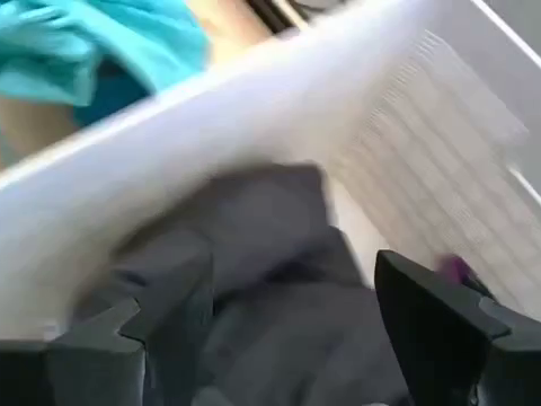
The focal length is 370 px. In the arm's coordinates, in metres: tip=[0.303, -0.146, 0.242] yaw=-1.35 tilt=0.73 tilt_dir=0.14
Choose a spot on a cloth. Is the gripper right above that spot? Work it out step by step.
Cloth: at (296, 350)
Going straight down, the gripper lands at: (259, 307)
Gap right in the image ~ 0.022 m
Gap up in the image ~ -0.024 m
Image right, in the arm's axes = (cos(yaw), sin(yaw)) = (cos(-1.35), sin(-1.35)) = (0.219, -0.976)
Image up, in the arm's axes = (-sin(yaw), cos(yaw)) = (0.976, 0.219)
Move = gap right * image right + gap up * image up = 0.022 * (0.219, -0.976) + (-0.024) * (0.976, 0.219) = (-0.019, -0.027) m
New position = tip + move = (0.303, -0.146) + (-0.019, -0.027) = (0.284, -0.173) m
Length of the move = sqrt((-0.019)**2 + (-0.027)**2) = 0.033 m
Lined up (within 0.02 m)? 0.033 >= 0.02, so no
